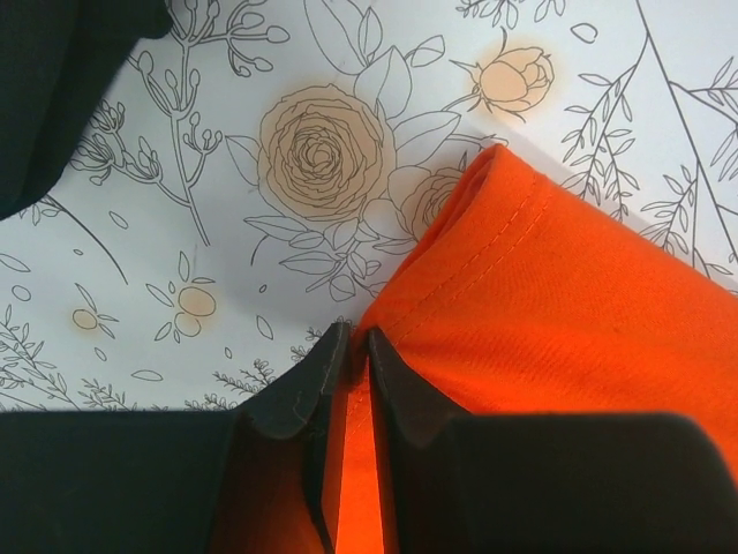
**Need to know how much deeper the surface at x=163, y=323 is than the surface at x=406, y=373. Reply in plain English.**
Roughly 5.7 cm.

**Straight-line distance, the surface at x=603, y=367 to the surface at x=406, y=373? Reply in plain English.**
Close to 7.8 cm.

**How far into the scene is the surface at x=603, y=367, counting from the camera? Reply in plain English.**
That's 14.1 cm.

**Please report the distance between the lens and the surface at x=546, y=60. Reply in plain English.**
Estimated at 11.7 cm.

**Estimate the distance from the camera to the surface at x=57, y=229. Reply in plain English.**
The surface at x=57, y=229 sits about 14.4 cm away.

